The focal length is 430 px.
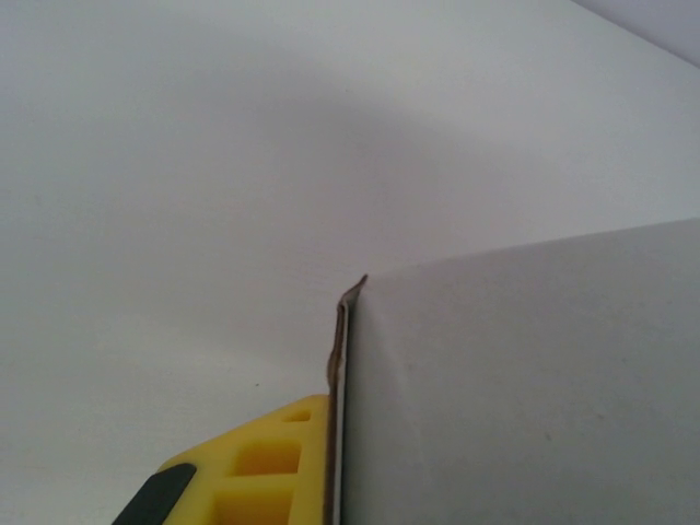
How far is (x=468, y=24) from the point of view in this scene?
355 mm

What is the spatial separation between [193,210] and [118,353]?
0.08m

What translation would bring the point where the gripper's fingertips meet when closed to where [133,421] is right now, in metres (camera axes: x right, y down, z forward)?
(-0.099, 0.038, 0.102)

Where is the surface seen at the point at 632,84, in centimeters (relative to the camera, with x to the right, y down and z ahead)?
(28.9, -17.9, 42.7)

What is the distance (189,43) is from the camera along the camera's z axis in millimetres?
255

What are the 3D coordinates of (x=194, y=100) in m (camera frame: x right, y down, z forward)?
(-0.088, -0.094, 0.247)

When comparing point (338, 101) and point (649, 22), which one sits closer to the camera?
point (338, 101)

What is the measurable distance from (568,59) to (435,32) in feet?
0.49

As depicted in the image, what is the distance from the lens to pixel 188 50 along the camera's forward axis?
25.4cm

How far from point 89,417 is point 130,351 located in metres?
0.03

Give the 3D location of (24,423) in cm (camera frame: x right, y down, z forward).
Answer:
(-13.7, 6.8, 18.0)

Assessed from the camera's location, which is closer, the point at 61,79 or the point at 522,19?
the point at 61,79

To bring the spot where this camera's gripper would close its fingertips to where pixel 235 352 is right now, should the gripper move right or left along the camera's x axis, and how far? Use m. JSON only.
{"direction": "left", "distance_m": 0.059}

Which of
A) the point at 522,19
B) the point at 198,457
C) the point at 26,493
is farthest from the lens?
the point at 522,19

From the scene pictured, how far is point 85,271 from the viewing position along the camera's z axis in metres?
0.20

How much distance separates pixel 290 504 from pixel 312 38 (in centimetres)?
29.7

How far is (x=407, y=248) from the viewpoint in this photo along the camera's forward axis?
276 millimetres

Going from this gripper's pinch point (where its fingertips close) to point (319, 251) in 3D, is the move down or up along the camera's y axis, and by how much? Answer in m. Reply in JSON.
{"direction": "up", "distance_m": 0.041}

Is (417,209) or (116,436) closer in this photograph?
(116,436)

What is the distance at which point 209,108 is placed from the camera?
249 mm

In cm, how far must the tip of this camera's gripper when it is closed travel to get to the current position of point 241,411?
13.8

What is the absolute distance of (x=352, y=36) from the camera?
304 millimetres

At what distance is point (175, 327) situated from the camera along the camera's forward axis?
0.697ft

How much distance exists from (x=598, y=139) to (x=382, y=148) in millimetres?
227

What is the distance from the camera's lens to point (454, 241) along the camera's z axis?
0.29 metres

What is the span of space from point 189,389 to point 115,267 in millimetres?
70

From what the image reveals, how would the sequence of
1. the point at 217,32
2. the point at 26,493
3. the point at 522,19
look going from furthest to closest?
the point at 522,19 → the point at 217,32 → the point at 26,493
